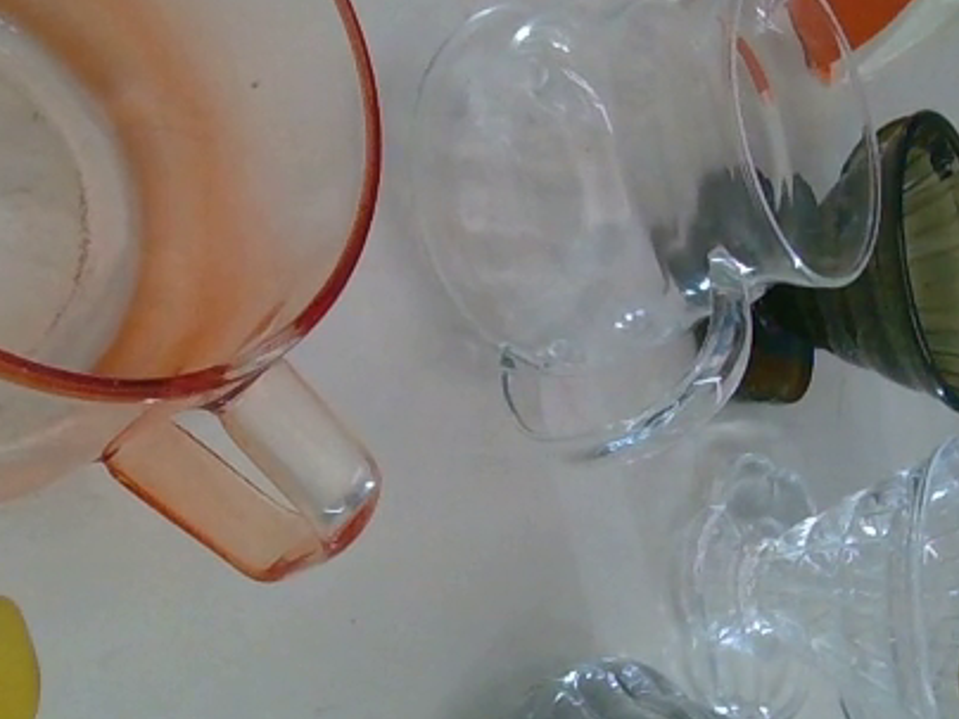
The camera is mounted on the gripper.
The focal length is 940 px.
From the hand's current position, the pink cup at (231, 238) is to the left.
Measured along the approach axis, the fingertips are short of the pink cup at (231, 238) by 9.3 centimeters.
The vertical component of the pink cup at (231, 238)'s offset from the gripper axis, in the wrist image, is 0.5 centimeters up.
